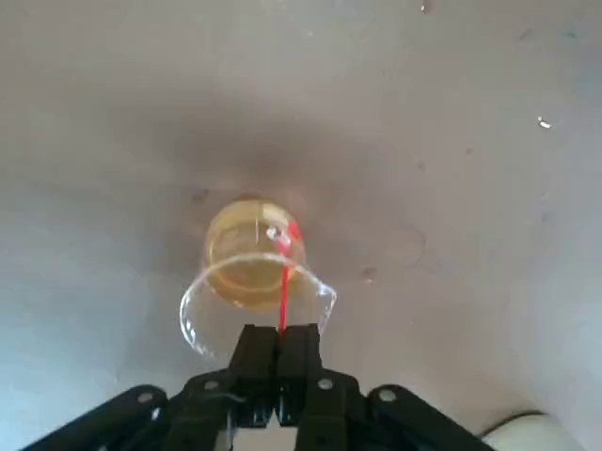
In this picture, how far from the camera is pixel (264, 197) (mm)? Leave out the unit.
267
What distance separates pixel (234, 132) from the camera (mm)? Leave out the unit.
245
Please tell me the depth of the orange solution at (245, 282) as seen from the camera. Give it in mm. Leave out the unit.
264
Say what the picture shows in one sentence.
A black gripper is at a clear beaker-like container holding yellowish liquid, with a thin red stick in or behind it, on a plain surface with a few small spots.
Depth of pixel (158, 111) from the viewer (mm)? Leave out the unit.
234
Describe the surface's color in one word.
Gray
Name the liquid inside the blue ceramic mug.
There's no blue ceramic mug; the container is clear and see-through.
